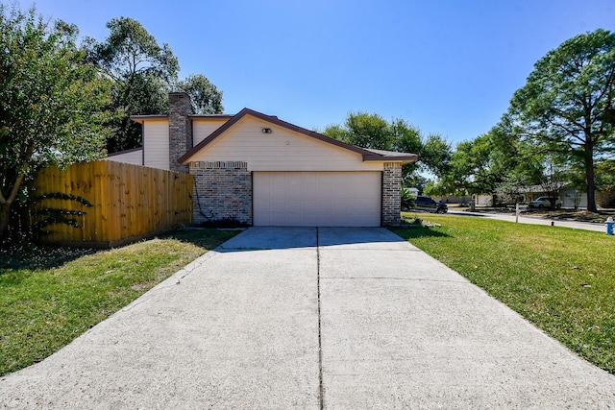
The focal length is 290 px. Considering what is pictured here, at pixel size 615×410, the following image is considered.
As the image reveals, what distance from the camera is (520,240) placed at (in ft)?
27.7

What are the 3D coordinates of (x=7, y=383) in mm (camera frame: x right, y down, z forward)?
(-2234, 1329, 2156)

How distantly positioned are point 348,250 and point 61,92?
22.7 ft

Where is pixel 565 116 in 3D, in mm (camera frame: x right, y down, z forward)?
(18412, -6309, 20688)

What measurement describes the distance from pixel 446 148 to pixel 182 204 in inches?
1345

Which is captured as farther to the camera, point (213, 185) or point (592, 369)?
point (213, 185)

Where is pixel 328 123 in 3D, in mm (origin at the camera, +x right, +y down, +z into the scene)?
(2394, -9465, 33594)

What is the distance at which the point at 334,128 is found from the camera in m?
32.8

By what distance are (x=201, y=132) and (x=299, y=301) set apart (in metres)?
12.6

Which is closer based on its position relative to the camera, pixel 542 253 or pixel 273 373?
pixel 273 373

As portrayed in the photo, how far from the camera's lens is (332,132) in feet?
107

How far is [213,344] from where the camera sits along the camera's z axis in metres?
2.74

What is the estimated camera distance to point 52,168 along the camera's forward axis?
21.7 ft

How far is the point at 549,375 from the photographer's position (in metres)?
2.28

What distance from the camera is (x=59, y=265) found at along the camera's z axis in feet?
16.7

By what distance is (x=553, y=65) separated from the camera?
21328 mm

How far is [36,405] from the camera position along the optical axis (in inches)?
76.7

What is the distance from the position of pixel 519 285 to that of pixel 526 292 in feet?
0.99

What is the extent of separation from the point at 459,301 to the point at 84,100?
8.17 meters

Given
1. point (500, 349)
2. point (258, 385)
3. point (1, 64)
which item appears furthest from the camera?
point (1, 64)

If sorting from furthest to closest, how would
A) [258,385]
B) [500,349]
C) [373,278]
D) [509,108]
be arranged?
[509,108]
[373,278]
[500,349]
[258,385]

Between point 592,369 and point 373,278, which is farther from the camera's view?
point 373,278

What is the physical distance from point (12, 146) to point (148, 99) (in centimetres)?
2092
